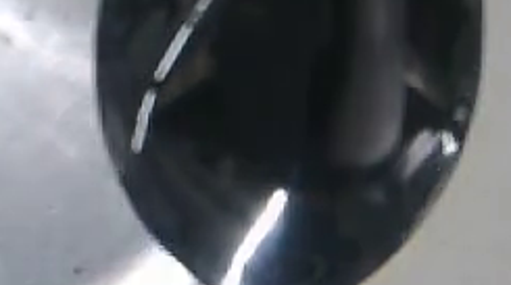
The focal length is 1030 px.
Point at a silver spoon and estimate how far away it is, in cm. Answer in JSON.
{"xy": [286, 73], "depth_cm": 10.0}
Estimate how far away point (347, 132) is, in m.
0.102
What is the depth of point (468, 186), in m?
0.285
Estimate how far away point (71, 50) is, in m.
0.272
